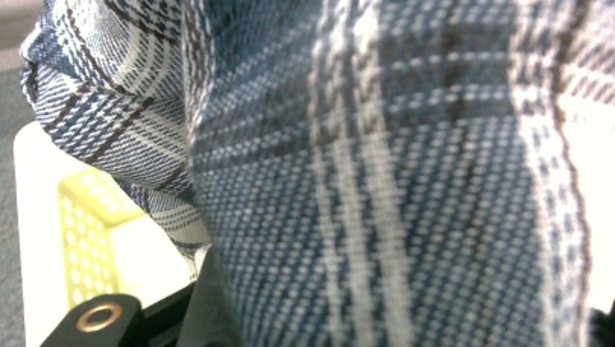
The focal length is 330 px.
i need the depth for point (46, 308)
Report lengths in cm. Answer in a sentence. Seen from the camera, point (46, 308) lies at a depth of 23.0 cm.
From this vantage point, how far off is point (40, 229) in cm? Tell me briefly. The depth at point (40, 229) is 25.6 cm.
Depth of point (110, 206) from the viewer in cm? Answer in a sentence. The distance between the camera and point (110, 206) comes out to 29.7 cm.
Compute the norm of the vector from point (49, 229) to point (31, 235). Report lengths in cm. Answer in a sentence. Taking depth into account, point (49, 229) and point (31, 235) are 1.3 cm apart.
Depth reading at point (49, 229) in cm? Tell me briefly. Point (49, 229) sits 25.6 cm from the camera.
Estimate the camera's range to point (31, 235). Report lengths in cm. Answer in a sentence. The distance between the camera and point (31, 235) comes out to 25.4 cm.
